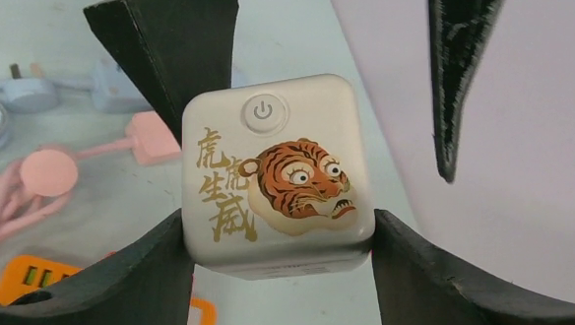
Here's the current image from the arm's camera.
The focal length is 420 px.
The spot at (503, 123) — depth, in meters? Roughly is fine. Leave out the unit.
0.56
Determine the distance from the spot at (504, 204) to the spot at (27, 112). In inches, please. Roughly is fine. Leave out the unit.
22
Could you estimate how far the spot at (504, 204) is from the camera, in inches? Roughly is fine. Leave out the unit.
22
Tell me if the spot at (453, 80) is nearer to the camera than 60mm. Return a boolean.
false
